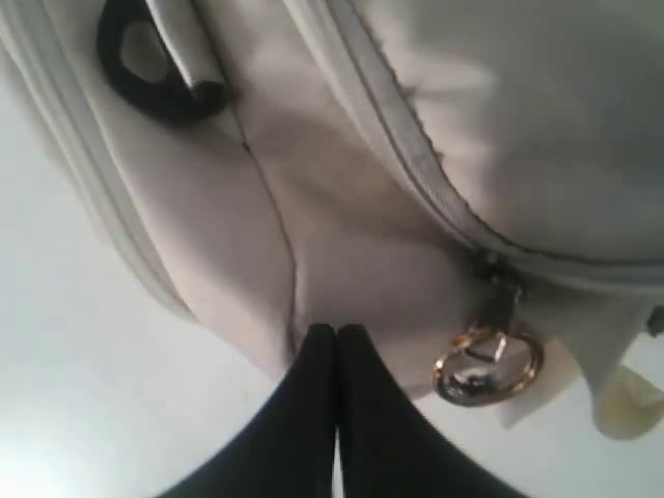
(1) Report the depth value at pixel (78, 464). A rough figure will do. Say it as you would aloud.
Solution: thirty-eight centimetres
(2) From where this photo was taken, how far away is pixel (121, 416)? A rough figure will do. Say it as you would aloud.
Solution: thirty-six centimetres
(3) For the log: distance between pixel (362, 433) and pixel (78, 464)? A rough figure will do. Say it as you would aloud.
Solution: thirty-eight centimetres
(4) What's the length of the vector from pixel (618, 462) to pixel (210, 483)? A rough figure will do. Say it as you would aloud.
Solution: twenty-nine centimetres
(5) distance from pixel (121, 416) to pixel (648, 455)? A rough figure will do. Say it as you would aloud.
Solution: thirty-three centimetres
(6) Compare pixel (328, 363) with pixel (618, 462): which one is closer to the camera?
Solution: pixel (328, 363)
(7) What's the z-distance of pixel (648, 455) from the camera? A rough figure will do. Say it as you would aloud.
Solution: twenty-seven centimetres
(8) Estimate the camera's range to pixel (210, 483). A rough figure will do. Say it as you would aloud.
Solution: six centimetres
